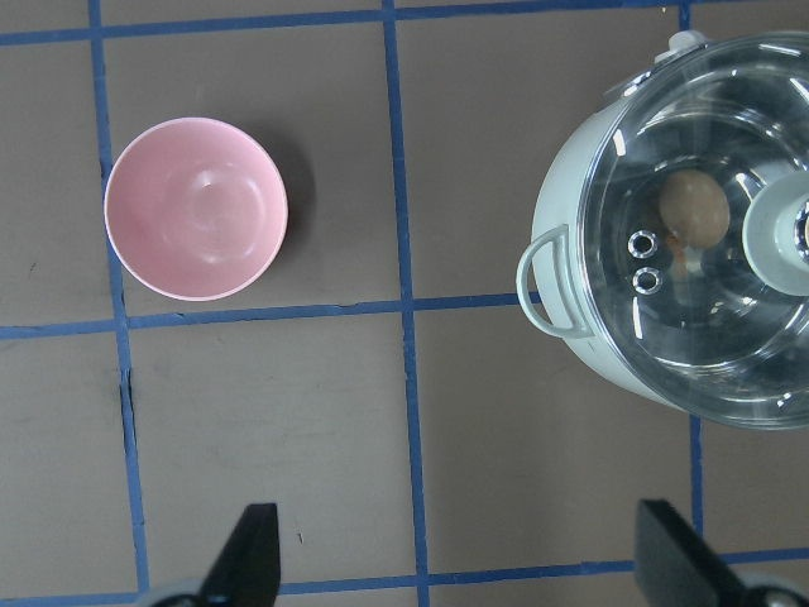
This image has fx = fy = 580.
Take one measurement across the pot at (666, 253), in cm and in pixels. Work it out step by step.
Real size ≈ 21.7 cm
Edge pixels: (663, 56), (663, 402)
Size in pixels = 402 - 56 = 346 px
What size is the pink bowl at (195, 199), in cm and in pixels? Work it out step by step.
Real size ≈ 13.5 cm
Edge pixels: (130, 143), (261, 274)
Size in pixels = √((261 - 130)² + (274 - 143)²) = 185 px
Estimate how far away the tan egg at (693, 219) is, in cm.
42.2
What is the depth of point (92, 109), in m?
0.48
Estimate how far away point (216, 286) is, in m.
0.45
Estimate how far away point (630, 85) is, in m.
0.38
